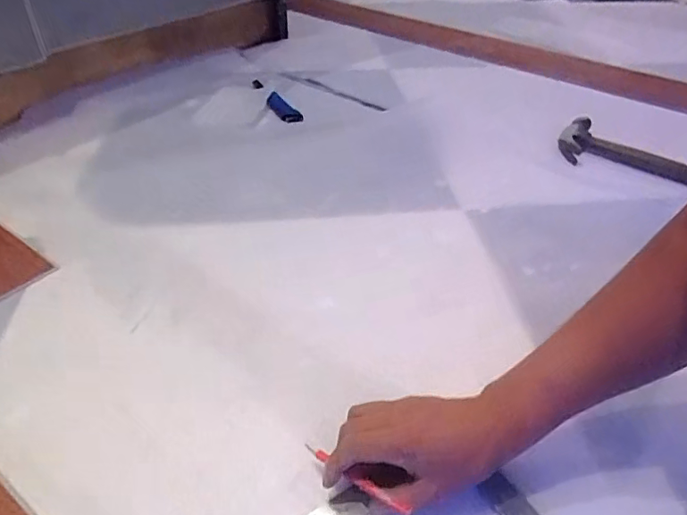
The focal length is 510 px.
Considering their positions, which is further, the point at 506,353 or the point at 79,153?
the point at 79,153

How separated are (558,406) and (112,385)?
42.8cm

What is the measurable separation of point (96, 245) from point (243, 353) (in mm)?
280

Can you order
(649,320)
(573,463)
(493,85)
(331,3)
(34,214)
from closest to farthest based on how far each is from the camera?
(649,320)
(573,463)
(34,214)
(493,85)
(331,3)

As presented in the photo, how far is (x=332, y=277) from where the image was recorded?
643 millimetres

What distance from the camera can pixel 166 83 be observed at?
0.98m

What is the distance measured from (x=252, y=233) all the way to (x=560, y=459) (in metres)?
0.45

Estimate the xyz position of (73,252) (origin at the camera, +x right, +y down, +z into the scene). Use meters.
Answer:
(-0.354, -0.007, 0.671)

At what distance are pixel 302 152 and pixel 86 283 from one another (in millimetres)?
443

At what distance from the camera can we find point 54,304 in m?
0.60

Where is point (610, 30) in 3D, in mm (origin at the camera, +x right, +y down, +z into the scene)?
(744, -632, 1405)

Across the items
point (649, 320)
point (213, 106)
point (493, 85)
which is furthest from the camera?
point (493, 85)

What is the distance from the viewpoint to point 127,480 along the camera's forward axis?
439 mm

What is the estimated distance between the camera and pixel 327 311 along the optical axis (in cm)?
60.8

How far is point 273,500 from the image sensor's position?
0.44 m

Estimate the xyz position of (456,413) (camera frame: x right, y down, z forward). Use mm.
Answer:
(95, 131, 421)

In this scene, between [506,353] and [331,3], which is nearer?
[506,353]

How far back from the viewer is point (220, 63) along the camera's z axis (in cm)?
103.7

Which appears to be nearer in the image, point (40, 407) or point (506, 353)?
point (40, 407)

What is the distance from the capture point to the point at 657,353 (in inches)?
15.39

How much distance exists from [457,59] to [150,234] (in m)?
0.87

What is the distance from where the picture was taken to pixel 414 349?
22.77 inches

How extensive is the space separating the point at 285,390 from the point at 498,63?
98.8 centimetres
